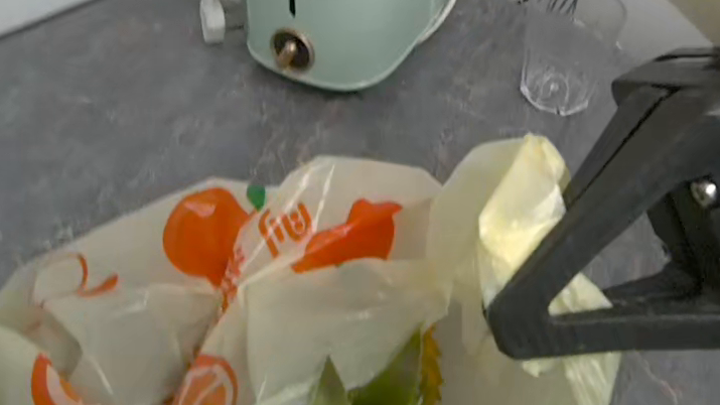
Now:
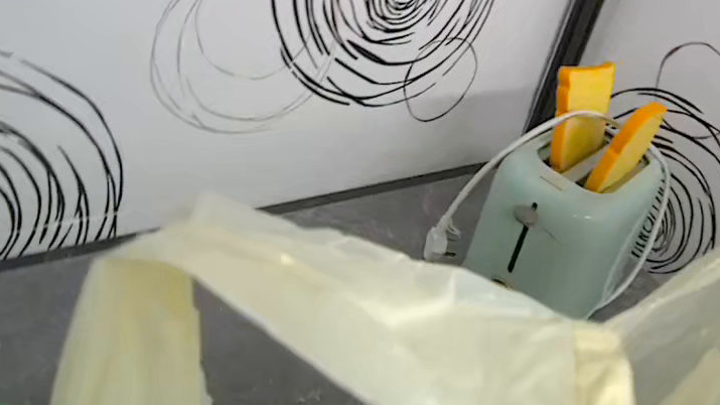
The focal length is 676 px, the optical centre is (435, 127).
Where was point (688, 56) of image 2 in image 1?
out of view
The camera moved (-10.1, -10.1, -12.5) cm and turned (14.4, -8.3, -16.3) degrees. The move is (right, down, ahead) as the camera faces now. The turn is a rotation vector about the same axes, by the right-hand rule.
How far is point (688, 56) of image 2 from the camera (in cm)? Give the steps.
In image 1: out of view, so can't triangulate
Depth by eye ≈ 88.7 cm
